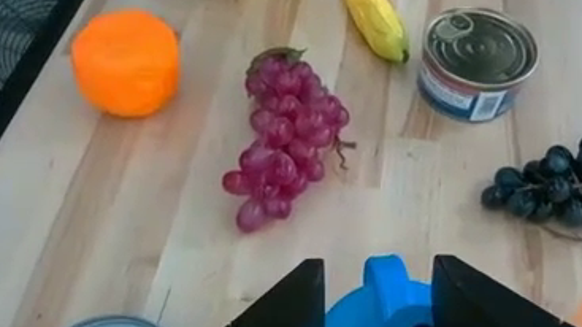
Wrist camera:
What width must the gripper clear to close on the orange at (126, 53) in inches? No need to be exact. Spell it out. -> Three inches.
